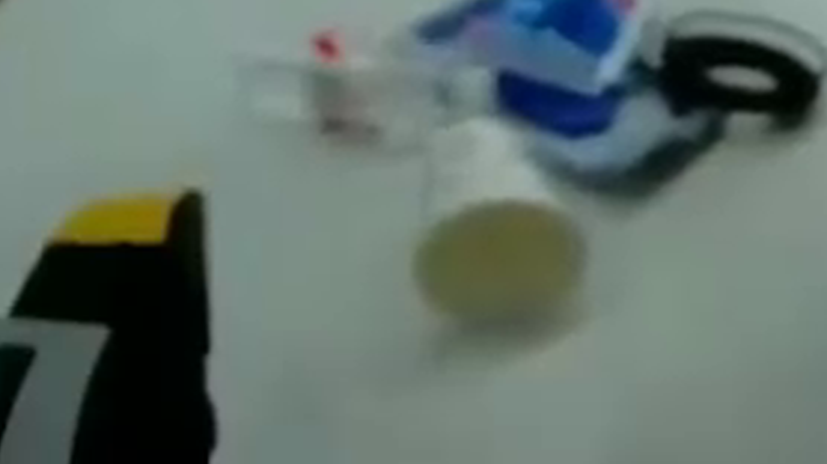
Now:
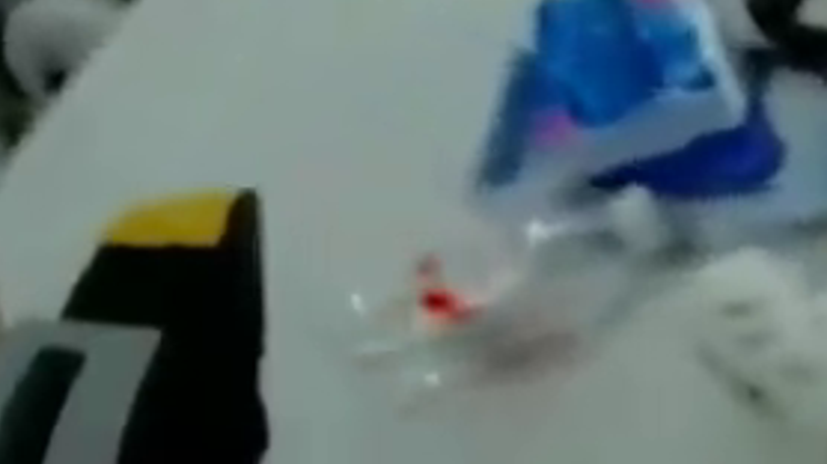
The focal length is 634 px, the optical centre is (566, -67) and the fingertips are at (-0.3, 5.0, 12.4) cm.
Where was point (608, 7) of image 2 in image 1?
out of view
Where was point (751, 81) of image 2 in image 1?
[627, 79]
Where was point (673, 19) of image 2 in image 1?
[614, 20]
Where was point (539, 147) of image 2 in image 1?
[467, 35]
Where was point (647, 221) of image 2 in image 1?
[478, 100]
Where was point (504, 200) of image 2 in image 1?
[418, 48]
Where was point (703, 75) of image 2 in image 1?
[600, 51]
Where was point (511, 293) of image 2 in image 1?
[362, 71]
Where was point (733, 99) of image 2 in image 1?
[604, 75]
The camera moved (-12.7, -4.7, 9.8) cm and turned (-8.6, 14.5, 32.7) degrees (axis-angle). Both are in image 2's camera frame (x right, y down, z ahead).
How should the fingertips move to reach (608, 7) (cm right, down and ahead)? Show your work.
In image 1: out of view, so can't triangulate
Depth ≈ 33.9 cm
Right of the camera = (x - centre x) × depth / focal length = (608 - 566) × 33.9 / 634 = 2.2 cm
Down from the camera = (y - centre y) × depth / focal length = (7 - (-67)) × 33.9 / 634 = 4.0 cm
Offset = (right, down, depth) - fingertips = (2.2, 4.0, 33.9) - (-0.3, 5.0, 12.4) = (2.5, -1.0, 21.5) cm
Is that point where the fingertips would close? no
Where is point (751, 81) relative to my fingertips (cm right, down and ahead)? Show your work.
In image 1: (627, 79)
Lens distortion: small
Without the rotation = (627, 79) rotated by (8.6, -14.5, -32.7) degrees = (516, -25)
Parallax in x = 516 - 751 = -235 px
Pixels from centre = 516 - 566 = -50 px
Depth = (focal length × move right - pixels from centre × move ahead) / parallax = (634 × (-12.7) - (-50) × 9.8) / (-235) = (-8051.8 - (-490)) / (-235) = -7561.8 / (-235) = 32.2 cm
Right of the camera ≈ 9.8 cm
Down from the camera ≈ 7.9 cm
Offset = (right, down, depth) - fingertips = (9.8, 7.9, 32.2) - (-0.3, 5.0, 12.4) = (10.1, 2.9, 19.8) cm
Is that point where the fingertips would close? no
